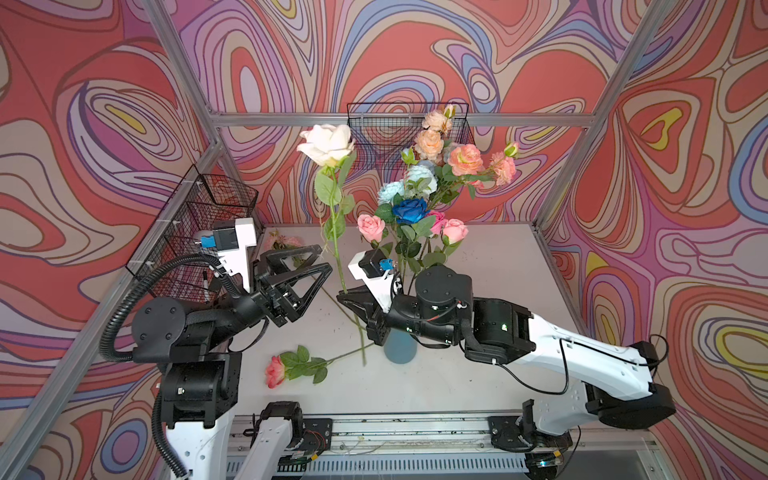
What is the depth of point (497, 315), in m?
0.401
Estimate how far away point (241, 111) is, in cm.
91.4
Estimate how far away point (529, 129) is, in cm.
98.2
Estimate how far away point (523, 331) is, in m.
0.393
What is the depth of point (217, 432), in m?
0.358
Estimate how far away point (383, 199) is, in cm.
63.8
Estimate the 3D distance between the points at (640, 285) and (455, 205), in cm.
65.4
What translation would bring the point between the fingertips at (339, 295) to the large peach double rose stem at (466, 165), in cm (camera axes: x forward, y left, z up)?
16.4, -26.4, 27.4
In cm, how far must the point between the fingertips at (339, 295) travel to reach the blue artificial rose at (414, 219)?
21.4
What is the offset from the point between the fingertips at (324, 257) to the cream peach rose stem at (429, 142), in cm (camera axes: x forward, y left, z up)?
29.0, -19.8, 28.0
